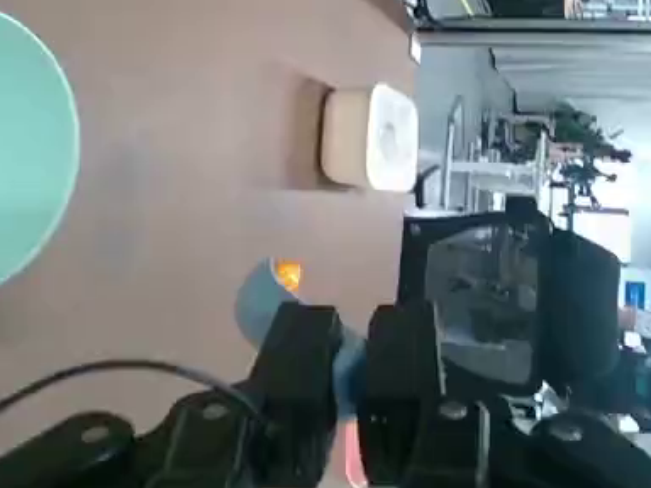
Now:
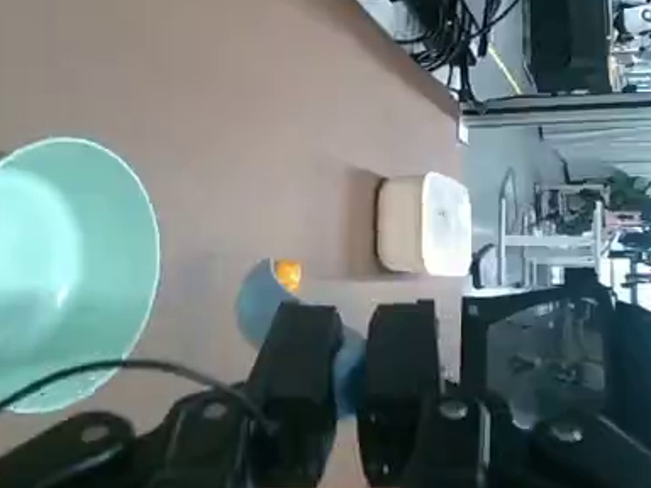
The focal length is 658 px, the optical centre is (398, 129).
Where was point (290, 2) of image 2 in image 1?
out of view
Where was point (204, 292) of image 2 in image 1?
[132, 191]
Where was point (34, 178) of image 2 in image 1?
out of view
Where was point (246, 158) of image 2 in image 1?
[183, 53]
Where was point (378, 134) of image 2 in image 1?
[328, 43]
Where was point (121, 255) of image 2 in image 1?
[34, 143]
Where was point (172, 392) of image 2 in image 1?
[94, 292]
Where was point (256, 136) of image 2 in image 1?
[195, 31]
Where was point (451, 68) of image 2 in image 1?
out of view
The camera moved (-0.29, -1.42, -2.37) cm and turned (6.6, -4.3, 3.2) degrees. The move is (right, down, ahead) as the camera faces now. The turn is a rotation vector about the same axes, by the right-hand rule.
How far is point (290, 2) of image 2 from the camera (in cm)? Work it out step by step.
Match in image 1: out of view, so can't triangulate
Depth by eye: about 59.7 cm
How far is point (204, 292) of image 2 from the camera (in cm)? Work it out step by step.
Match in image 1: (132, 191)
Lens distortion: small
Corrected for the turn = (132, 191) rotated by (-6.6, 4.3, -3.2) degrees = (189, 279)
Shift in x = 189 - 204 = -15 px
Pixels from centre = 189 - 398 = -209 px
Depth = (focal length * move right - pixels from centre * move ahead) / shift = (658 * (-0.29) - (-209) * (-2.37)) / (-15) = (-190.82 - 495.33) / (-15) = -686.15 / (-15) = 45.7 cm
